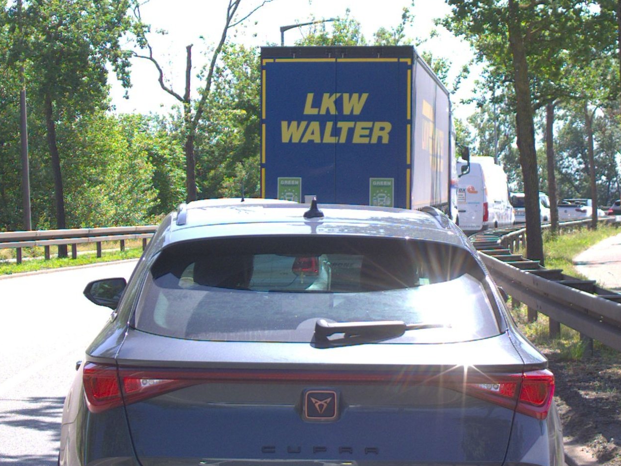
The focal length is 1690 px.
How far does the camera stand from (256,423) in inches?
196

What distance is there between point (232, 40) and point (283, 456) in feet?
152

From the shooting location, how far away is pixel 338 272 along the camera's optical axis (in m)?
5.40

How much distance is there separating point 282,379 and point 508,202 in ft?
154

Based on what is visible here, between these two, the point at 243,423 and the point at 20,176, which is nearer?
the point at 243,423

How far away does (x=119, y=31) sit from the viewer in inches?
1534

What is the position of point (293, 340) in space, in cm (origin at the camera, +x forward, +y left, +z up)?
(500, 5, -32)

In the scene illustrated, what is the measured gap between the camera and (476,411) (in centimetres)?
496

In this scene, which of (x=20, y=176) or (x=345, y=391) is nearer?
(x=345, y=391)

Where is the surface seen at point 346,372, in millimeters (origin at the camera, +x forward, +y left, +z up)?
(4890, -102, -400)

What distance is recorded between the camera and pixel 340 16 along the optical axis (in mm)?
60856

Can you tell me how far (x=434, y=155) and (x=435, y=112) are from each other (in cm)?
78

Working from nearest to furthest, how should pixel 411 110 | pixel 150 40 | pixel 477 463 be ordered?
pixel 477 463
pixel 411 110
pixel 150 40

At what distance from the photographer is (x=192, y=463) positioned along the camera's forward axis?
4871 millimetres

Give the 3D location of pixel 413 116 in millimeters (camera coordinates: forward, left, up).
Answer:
(28012, -1703, 1912)

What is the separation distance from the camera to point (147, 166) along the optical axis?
6059 centimetres

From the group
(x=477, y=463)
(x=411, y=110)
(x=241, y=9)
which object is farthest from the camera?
(x=241, y=9)

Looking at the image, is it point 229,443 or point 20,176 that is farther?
point 20,176

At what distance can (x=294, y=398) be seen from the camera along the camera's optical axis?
4.93 m

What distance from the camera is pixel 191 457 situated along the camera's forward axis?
493cm

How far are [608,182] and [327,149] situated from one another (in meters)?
33.1

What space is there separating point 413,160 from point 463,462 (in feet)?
76.1

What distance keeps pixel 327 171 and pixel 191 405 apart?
916 inches
